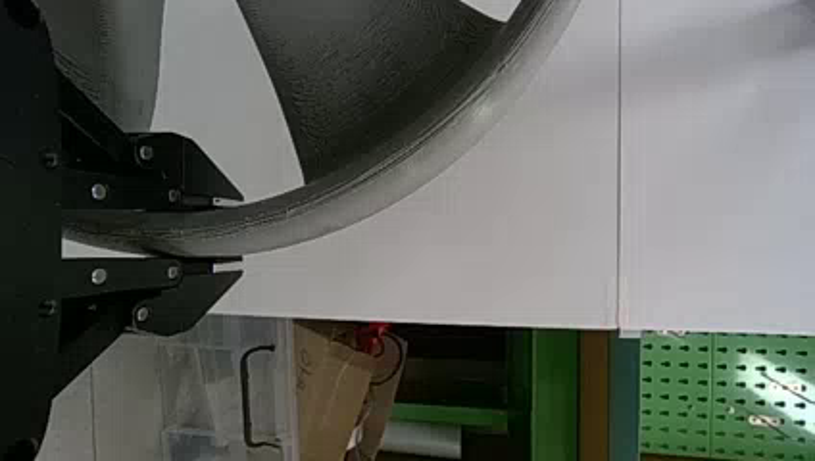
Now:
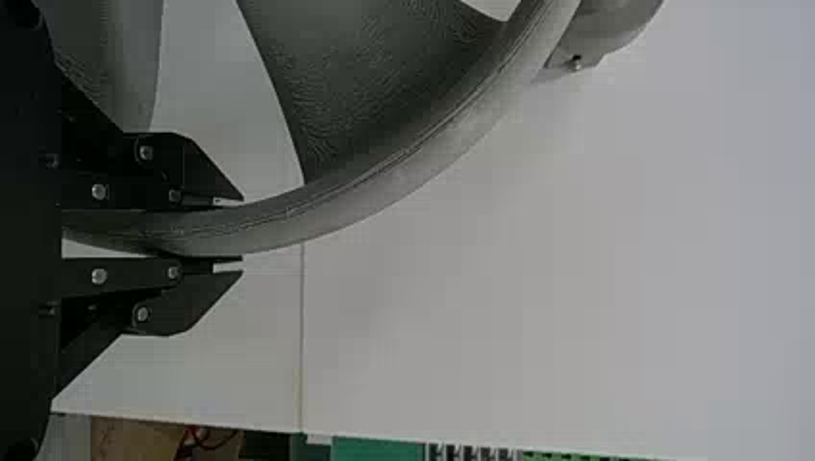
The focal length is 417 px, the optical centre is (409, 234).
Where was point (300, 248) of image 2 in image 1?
[616, 185]
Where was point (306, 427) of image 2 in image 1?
[622, 322]
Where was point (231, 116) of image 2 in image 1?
[552, 79]
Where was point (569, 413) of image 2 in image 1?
out of view
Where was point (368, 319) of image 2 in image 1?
[675, 239]
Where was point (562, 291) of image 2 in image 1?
out of view
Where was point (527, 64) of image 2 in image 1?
moved
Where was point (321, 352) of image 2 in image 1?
[635, 266]
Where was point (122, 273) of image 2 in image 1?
on the gripper
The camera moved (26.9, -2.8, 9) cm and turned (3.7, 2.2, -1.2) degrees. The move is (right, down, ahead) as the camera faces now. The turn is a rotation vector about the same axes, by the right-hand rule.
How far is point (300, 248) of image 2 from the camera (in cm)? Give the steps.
In image 1: (616, 185)
Lens distortion: small
Corrected for the turn = (616, 185) rotated by (-3.7, -2.2, 1.2) degrees = (596, 217)
Shift in x = 596 - 300 = 296 px
Pixels from centre = 596 - 409 = 187 px
Depth = (focal length * move right - pixels from centre * move ahead) / shift = (417 * 26.9 - 187 * 9) / 296 = (11217.3 - 1683) / 296 = 9534.3 / 296 = 32.2 cm
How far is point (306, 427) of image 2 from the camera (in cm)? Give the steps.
In image 1: (622, 322)
Lens distortion: small
Corrected for the turn = (622, 322) rotated by (-3.7, -2.2, 1.2) degrees = (603, 353)
Shift in x = 603 - 306 = 297 px
Pixels from centre = 603 - 409 = 194 px
Depth = (focal length * move right - pixels from centre * move ahead) / shift = (417 * 26.9 - 194 * 9) / 297 = (11217.3 - 1746) / 297 = 9471.3 / 297 = 31.9 cm
